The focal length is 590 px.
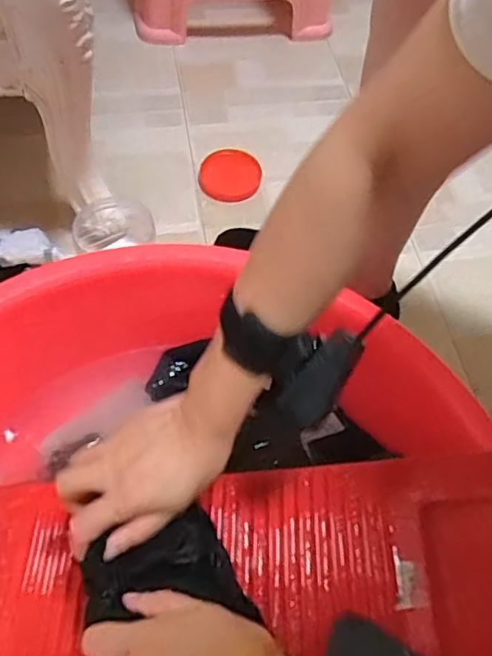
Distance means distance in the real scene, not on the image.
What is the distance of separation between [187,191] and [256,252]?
1.720 feet

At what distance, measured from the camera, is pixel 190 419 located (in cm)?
43.6

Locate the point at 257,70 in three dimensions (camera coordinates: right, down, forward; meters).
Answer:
(0.021, -0.475, 1.020)

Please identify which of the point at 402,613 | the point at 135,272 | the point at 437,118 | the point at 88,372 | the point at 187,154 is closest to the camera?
the point at 437,118

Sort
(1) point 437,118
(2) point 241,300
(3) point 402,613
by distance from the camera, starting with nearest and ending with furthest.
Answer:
(1) point 437,118, (2) point 241,300, (3) point 402,613

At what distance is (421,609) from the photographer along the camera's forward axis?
0.45m

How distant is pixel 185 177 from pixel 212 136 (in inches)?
3.37

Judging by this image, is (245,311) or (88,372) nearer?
(245,311)

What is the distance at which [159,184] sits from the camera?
87.9cm

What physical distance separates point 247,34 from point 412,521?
37.28 inches

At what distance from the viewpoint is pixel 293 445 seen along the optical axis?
0.63 metres

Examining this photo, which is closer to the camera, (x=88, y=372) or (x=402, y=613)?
(x=402, y=613)

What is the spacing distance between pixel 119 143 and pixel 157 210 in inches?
6.43

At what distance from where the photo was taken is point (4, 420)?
2.055 ft

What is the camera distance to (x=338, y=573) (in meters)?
0.48

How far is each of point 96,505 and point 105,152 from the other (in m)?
0.62

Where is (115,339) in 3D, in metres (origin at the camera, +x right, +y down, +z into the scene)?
(-0.143, 0.010, 0.652)

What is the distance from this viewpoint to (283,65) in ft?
3.40

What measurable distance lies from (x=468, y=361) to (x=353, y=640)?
1.680ft

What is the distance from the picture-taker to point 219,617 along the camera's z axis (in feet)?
1.31

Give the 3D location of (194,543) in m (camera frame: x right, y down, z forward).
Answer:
(-0.036, 0.148, 0.439)

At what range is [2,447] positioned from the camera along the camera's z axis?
24.68 inches

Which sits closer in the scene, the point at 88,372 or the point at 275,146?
the point at 88,372
